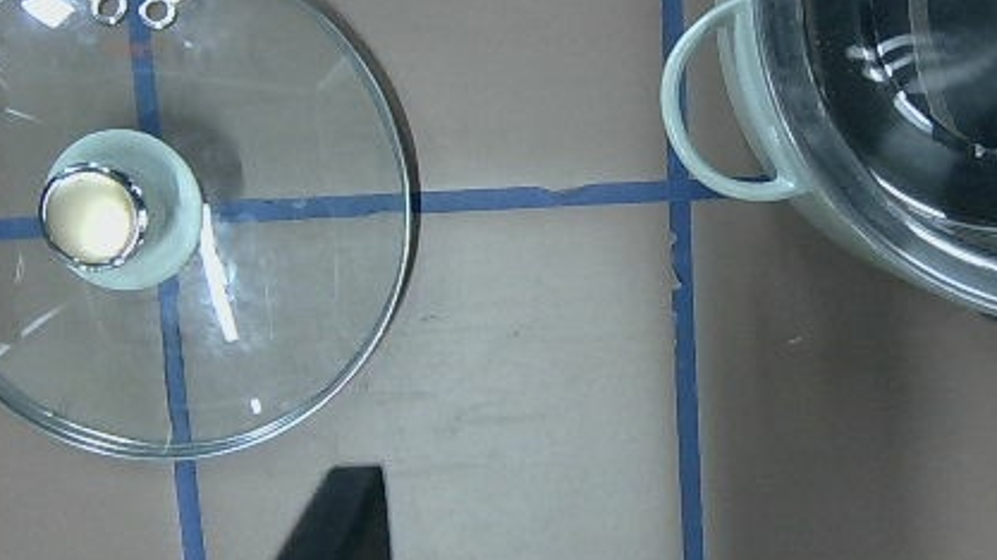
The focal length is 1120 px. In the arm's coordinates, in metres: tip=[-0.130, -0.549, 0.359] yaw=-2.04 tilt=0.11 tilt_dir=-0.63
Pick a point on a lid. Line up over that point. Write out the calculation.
Lid: pixel (151, 166)
Where the gripper would land: (672, 228)
Offset right in the picture ≈ -0.217 m
Offset up in the picture ≈ 0.035 m
Picture right, in the arm's axes = (cos(yaw), sin(yaw)) = (cos(-2.04), sin(-2.04)) = (-0.452, -0.892)
Picture up, in the arm's axes = (-sin(yaw), cos(yaw)) = (0.892, -0.452)
Move = offset right × picture right + offset up × picture up = -0.217 × (-0.452, -0.892) + 0.035 × (0.892, -0.452) = (0.129, 0.178) m
New position = tip + move = (-0.130, -0.549) + (0.129, 0.178) = (-0.001, -0.371) m
Distance to move = √(0.129² + 0.178²) = 0.220 m
Lined up to begin with (within 0.02 m)? 0.220 ≥ 0.02, so no
